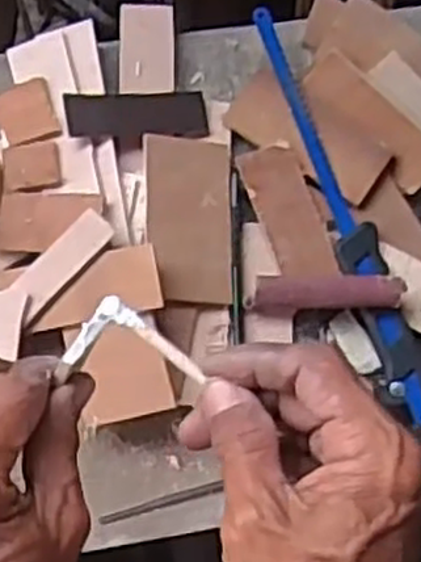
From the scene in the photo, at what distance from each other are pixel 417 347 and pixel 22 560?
411 mm

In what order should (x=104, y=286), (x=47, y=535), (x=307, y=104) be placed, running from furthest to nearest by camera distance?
(x=307, y=104) > (x=104, y=286) > (x=47, y=535)

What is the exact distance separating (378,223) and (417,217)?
0.121 ft

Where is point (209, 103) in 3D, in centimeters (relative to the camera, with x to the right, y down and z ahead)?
(-0.2, -12.3, 68.2)

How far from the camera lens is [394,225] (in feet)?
2.233

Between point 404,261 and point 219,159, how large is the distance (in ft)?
0.475

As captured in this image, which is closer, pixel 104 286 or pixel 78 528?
pixel 78 528

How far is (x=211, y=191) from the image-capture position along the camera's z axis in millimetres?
655

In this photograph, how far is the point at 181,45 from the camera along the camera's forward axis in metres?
0.697

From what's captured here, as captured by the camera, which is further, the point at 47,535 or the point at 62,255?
the point at 62,255

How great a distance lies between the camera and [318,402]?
0.336 m

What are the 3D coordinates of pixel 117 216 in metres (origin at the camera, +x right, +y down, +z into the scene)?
(-0.062, -0.043, 0.636)

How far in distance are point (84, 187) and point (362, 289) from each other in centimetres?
19.8

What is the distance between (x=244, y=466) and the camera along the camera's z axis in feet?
1.095

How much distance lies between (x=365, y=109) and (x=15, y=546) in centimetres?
46.0

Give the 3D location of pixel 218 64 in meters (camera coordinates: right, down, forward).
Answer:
(0.004, -0.152, 0.695)

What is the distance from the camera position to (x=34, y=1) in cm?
124.2

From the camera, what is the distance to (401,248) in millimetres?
676

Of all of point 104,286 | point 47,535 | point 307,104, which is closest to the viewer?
point 47,535

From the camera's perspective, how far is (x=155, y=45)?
67.1 centimetres

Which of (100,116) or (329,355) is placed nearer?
(329,355)

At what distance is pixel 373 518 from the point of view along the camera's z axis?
0.314 metres

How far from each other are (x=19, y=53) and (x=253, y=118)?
168 millimetres
